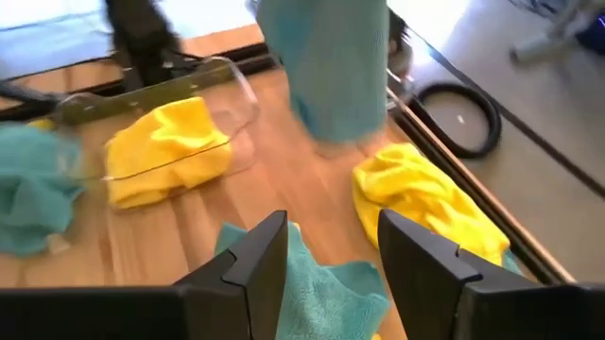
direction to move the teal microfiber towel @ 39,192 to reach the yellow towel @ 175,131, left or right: right
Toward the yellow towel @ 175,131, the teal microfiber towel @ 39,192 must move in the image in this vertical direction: up.
